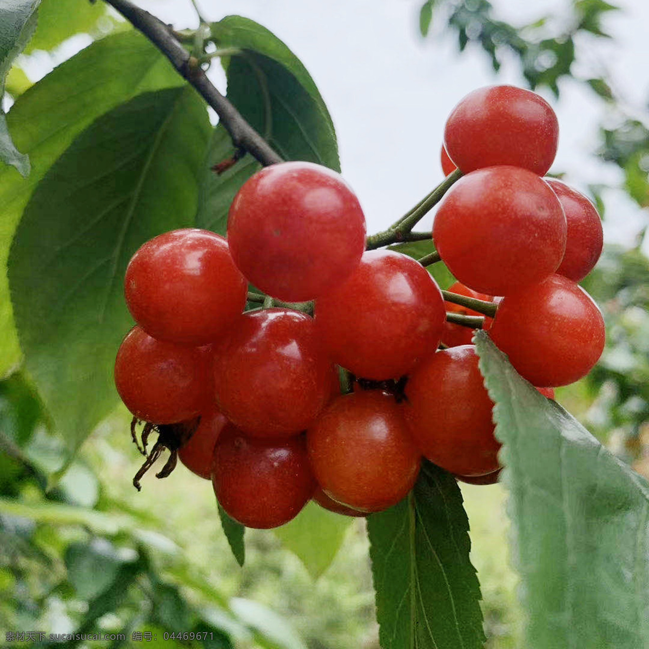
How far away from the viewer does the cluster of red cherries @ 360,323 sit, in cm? ~15.9 cm
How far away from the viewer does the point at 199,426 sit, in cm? ~18.6 cm
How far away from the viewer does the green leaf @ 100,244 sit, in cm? ~22.9 cm
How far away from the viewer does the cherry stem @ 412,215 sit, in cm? ~17.4 cm
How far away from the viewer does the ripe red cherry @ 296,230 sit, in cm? ~15.3 cm
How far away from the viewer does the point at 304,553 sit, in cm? ~23.5 cm
